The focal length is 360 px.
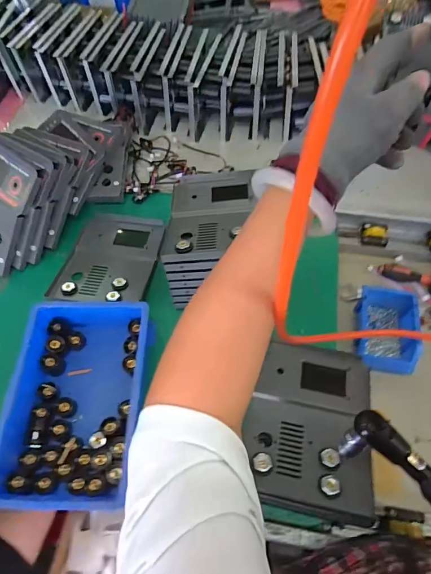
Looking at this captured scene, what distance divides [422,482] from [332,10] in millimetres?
1033

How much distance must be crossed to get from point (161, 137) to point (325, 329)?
2.109ft

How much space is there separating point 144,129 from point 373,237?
632mm

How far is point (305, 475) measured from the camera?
0.495 metres

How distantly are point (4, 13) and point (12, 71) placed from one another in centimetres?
16.9

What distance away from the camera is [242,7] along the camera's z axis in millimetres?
1207

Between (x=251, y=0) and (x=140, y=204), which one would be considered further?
(x=251, y=0)

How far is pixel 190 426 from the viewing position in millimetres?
224

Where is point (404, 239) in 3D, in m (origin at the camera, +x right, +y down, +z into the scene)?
(0.419, -0.106, 0.795)

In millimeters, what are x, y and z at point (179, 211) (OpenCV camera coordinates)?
(-68, -144, 680)

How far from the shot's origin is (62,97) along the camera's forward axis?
1003 millimetres

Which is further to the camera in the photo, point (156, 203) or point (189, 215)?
point (156, 203)

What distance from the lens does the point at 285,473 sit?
495 millimetres

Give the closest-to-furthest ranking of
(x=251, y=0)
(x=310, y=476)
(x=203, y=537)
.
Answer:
(x=203, y=537) → (x=310, y=476) → (x=251, y=0)

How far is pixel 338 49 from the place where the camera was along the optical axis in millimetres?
120

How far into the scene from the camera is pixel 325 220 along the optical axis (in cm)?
24.7

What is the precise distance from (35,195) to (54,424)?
423mm

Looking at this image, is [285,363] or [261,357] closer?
[261,357]

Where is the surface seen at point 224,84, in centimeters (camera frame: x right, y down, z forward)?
(2.1, -45.5, 80.6)

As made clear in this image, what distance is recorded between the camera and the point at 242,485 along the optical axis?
0.221m

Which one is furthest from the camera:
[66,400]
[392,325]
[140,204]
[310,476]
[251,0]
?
[251,0]

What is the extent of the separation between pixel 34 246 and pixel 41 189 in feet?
0.390

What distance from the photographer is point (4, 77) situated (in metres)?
1.017
